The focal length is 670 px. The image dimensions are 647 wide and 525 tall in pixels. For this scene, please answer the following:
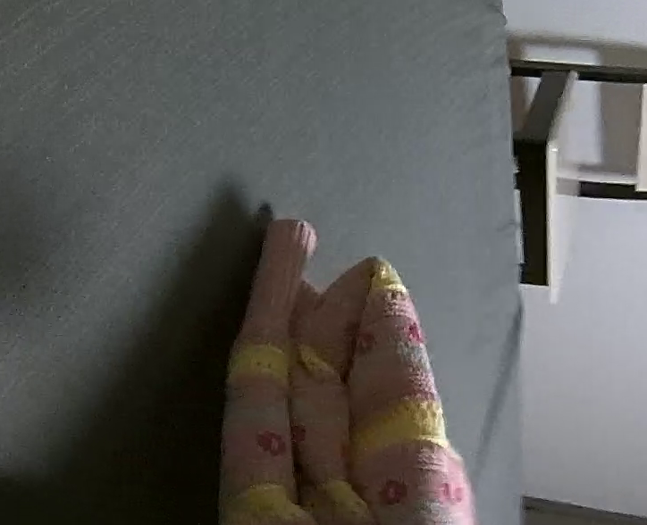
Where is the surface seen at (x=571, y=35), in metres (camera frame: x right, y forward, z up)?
(0.579, 1.487, 0.577)

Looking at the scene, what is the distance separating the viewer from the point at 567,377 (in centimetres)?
213.5

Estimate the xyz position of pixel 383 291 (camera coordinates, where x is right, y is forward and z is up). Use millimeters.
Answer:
(14, 155, -7)

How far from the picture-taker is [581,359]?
80.90 inches

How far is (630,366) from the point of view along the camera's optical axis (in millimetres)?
1990

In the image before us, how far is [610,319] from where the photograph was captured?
1.919m

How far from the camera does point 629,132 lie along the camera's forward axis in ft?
5.007

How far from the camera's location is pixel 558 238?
1418 mm

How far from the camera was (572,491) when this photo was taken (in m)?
2.514

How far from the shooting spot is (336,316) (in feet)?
0.511

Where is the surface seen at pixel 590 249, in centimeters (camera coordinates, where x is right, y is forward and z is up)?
(75.4, 180.0, 5.4)

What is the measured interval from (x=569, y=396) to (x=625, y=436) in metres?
0.284

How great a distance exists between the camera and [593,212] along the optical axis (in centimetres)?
172.3
